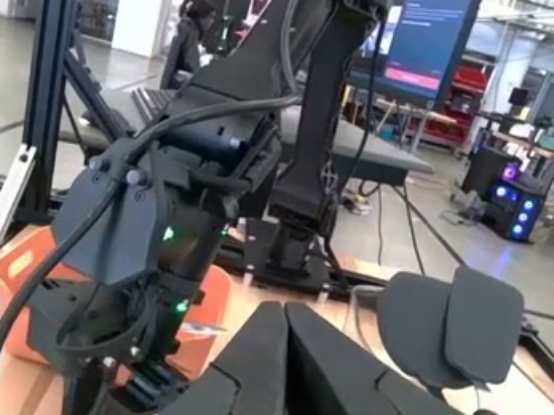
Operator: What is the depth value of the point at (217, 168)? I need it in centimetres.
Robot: Roughly 32.2 cm.
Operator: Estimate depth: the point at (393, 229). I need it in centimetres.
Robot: 398.4 cm, roughly.
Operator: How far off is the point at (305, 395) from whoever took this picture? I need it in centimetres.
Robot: Close to 8.0 cm.
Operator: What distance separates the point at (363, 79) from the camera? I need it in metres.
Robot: I'd say 1.085 m.
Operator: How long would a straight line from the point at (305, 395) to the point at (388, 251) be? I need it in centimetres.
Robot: About 348.8 cm.
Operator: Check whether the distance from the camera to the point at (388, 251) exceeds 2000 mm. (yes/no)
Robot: yes
